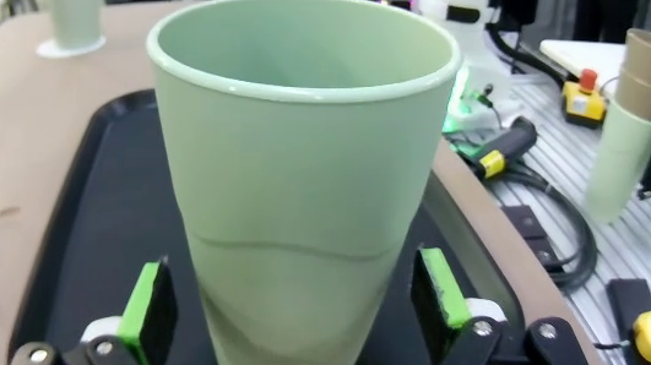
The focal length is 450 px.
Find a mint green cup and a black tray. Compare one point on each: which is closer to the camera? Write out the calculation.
Mint green cup: at (304, 102), depth: about 8.0 cm
Black tray: at (117, 221), depth: about 27.9 cm
Depths: 8.0 < 27.9
Closer: mint green cup
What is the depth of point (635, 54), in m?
0.380
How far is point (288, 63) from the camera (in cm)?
16.3
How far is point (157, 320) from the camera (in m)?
0.111
